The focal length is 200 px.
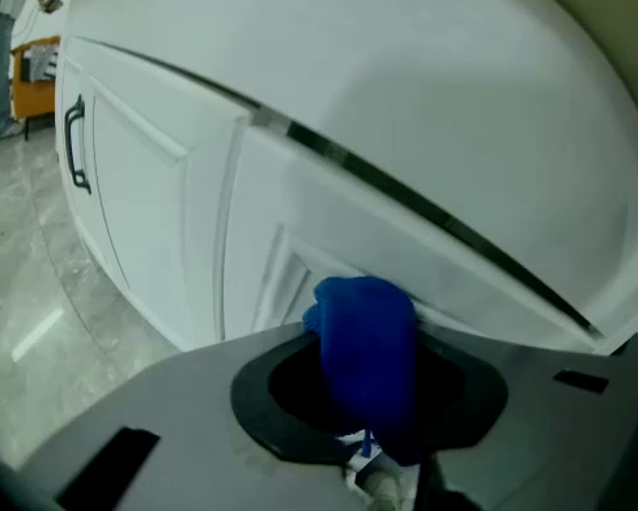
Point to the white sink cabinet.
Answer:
[154, 186]

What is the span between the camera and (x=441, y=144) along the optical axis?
0.051 metres

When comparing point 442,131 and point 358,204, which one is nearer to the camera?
point 442,131

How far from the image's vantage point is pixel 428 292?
0.278 ft

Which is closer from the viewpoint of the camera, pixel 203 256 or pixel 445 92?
pixel 445 92

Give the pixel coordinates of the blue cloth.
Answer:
(362, 337)

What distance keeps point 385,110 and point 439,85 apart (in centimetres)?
2.0

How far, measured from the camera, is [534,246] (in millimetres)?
55

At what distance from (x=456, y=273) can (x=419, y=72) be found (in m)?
0.081

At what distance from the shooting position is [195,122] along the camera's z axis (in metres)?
0.079

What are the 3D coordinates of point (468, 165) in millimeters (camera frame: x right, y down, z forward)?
(51, -30, 51)

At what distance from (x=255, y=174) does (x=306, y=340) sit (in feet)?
0.244

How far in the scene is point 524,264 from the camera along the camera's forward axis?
0.061 metres

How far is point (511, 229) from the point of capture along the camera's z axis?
56 millimetres

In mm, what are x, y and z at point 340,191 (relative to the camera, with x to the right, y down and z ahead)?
(8, -24, 72)

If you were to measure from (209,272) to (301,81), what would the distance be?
13.4 centimetres

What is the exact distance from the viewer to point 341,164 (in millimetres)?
74

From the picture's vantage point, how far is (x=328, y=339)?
0.262ft

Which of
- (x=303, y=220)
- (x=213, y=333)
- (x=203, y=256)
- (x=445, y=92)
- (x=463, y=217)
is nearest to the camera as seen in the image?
(x=445, y=92)
